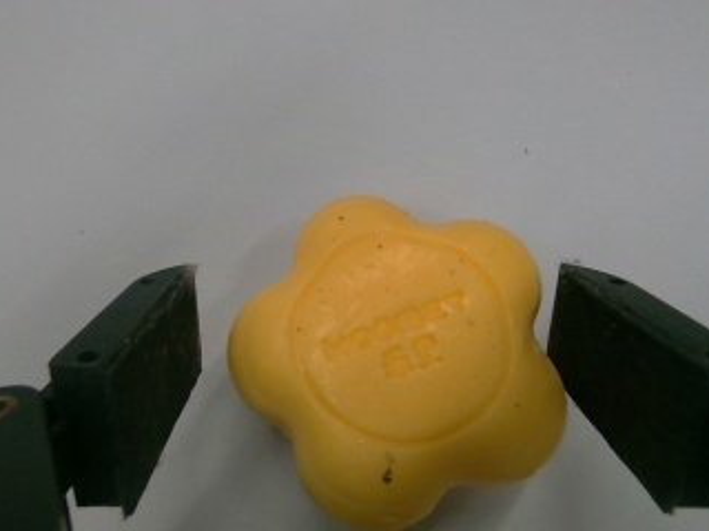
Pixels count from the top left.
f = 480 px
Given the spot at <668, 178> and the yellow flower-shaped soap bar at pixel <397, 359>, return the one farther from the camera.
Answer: the spot at <668, 178>
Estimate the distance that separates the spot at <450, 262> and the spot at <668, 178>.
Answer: 8.7cm
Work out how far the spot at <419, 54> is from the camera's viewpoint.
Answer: 16.0cm
